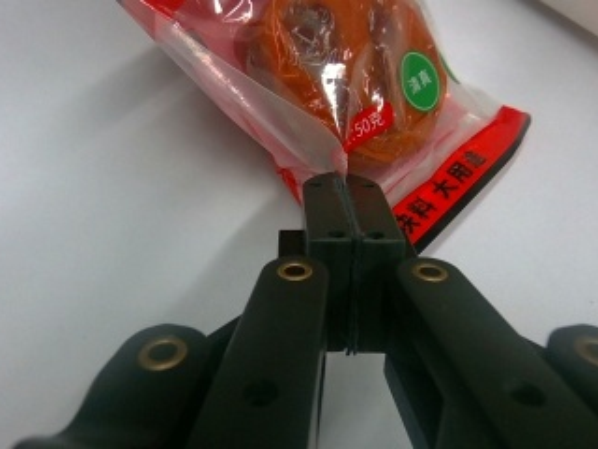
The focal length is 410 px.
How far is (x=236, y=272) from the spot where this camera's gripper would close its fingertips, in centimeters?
3.0

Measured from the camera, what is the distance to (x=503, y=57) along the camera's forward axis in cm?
16.4

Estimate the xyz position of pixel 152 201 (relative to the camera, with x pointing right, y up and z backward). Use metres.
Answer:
(-0.040, 0.006, -0.113)

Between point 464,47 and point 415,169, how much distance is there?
8.2 centimetres

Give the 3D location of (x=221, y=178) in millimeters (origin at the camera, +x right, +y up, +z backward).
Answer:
(-22, 13, -119)

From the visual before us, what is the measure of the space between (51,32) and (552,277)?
177 mm

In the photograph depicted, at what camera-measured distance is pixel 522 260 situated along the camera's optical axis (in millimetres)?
124

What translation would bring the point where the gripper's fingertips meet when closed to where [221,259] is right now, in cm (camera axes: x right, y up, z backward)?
(-2.9, -1.4, -0.2)

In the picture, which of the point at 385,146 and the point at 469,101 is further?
the point at 469,101

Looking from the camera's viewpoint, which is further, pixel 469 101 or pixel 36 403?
pixel 469 101

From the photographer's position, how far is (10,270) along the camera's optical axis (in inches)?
3.91

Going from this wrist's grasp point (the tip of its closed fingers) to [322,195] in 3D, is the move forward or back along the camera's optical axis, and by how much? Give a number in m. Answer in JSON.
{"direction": "back", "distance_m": 0.018}

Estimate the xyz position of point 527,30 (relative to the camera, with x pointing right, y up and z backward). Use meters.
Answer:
(0.101, 0.085, -0.174)

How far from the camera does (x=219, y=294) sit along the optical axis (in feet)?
0.345

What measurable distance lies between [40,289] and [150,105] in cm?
6.1

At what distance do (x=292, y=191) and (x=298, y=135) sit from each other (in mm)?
25

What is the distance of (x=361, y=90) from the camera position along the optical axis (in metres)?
0.098

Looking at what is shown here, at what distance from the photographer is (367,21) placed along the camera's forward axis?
3.93 inches

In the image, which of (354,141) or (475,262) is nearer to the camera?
(354,141)

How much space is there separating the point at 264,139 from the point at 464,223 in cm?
7.1

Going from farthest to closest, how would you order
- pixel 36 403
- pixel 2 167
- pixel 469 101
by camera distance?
1. pixel 469 101
2. pixel 2 167
3. pixel 36 403

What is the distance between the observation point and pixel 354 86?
9.7 cm

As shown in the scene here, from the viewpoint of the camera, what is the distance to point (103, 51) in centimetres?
13.2

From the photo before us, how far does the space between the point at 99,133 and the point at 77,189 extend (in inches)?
0.74

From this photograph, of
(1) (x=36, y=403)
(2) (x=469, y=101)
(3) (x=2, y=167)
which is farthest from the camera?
(2) (x=469, y=101)

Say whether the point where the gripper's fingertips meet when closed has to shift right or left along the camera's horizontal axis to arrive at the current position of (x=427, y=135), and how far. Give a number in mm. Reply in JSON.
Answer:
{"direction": "right", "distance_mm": 26}

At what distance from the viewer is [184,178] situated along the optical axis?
11.7cm
